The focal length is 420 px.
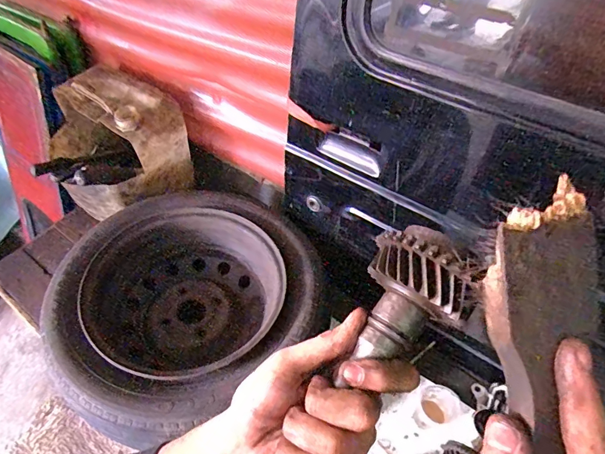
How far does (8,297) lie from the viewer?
3.005 feet

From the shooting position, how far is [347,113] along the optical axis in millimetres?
693

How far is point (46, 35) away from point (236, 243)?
0.717m

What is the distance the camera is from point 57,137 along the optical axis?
998 millimetres

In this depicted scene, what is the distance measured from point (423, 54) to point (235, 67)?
1.368 ft

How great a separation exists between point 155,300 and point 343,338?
68.7 cm

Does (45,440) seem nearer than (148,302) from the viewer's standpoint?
No

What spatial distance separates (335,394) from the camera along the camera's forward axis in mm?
221

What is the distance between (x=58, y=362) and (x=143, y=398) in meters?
0.159

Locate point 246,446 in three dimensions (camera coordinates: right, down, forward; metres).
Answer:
(-0.036, 0.141, 0.252)

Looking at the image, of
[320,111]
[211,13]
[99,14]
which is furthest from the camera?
[99,14]

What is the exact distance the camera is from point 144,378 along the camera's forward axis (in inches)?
24.51

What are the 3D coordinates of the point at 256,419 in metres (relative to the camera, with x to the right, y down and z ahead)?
(-0.028, 0.117, 0.240)

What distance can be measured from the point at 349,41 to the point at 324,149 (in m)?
0.175

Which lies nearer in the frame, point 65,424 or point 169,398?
point 169,398

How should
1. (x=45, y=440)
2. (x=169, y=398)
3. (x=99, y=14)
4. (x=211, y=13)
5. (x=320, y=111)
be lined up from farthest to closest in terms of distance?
(x=45, y=440) → (x=99, y=14) → (x=211, y=13) → (x=320, y=111) → (x=169, y=398)

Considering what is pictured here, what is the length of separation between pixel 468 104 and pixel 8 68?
3.523 feet

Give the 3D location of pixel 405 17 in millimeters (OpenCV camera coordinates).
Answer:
(122, -253, 577)

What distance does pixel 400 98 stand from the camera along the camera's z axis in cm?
64.2

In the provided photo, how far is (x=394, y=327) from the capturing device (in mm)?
237

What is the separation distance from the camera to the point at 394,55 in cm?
60.2

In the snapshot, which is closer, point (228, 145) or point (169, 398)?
point (169, 398)

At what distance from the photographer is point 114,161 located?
101.4cm
